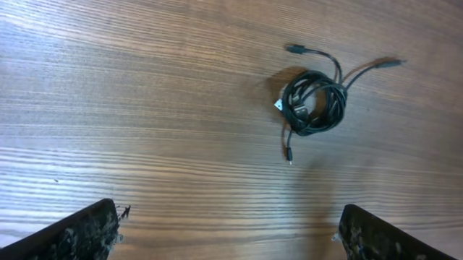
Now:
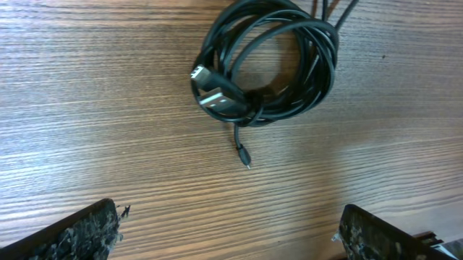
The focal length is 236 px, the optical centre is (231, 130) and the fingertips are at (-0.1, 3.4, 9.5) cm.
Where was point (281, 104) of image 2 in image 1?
[315, 124]
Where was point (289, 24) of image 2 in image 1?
[326, 85]
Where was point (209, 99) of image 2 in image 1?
[299, 108]
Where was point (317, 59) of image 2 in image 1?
[335, 103]
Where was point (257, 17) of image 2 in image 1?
[312, 80]
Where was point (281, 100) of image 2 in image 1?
[315, 122]
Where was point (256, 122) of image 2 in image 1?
[304, 131]
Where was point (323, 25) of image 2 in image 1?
[340, 86]
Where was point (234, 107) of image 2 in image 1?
[304, 115]
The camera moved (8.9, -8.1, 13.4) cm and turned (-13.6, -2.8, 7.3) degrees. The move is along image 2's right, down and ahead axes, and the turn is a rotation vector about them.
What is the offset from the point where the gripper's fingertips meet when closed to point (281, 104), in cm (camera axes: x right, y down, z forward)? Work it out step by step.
Match in image 1: (315, 124)
Lens distortion: small
With the camera's turn undone = (315, 124) rotated by (13.6, 2.8, -7.3) degrees = (327, 54)
Parallax in y = 54 − 104 = -50 px
Pixels from centre = 54 − 130 = -76 px
Depth = (focal length × move down − pixels from centre × move ahead) ÷ parallax = (236 × (-8.1) − (-76) × 13.4) ÷ (-50) = (-1911.6 − (-1018.4)) ÷ (-50) = -893.2 ÷ (-50) = 17.9 cm
Right of the camera = (x − centre x) × depth ÷ focal length = (281 − 231) × 17.9 ÷ 236 = 3.8 cm
Down from the camera = (y − centre y) × depth ÷ focal length = (104 − 130) × 17.9 ÷ 236 = -2.0 cm
Offset = (right, down, depth) − fingertips = (3.8, -2.0, 17.9) − (-0.1, 3.4, 9.5) = (3.9, -5.4, 8.4) cm
If I closed now, would that point be between the fingertips? no
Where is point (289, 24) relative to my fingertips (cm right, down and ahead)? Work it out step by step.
Match in image 1: (326, 85)
Lens distortion: small
With the camera's turn undone = (326, 85) rotated by (13.6, 2.8, -7.3) degrees = (338, 7)
Parallax in x = 338 − 289 = 49 px
Pixels from centre = 338 − 231 = 107 px
Depth = (focal length × move right − pixels from centre × move ahead) ÷ parallax = (236 × 8.9 − 107 × 13.4) ÷ 49 = (2100.4 − 1433.8) ÷ 49 = 666.6 ÷ 49 = 13.6 cm
Right of the camera = (x − centre x) × depth ÷ focal length = (289 − 231) × 13.6 ÷ 236 = 3.3 cm
Down from the camera = (y − centre y) × depth ÷ focal length = (24 − 130) × 13.6 ÷ 236 = -6.1 cm
Offset = (right, down, depth) − fingertips = (3.3, -6.1, 13.6) − (-0.1, 3.4, 9.5) = (3.4, -9.5, 4.1) cm
If I closed now, would that point be between the fingertips? no
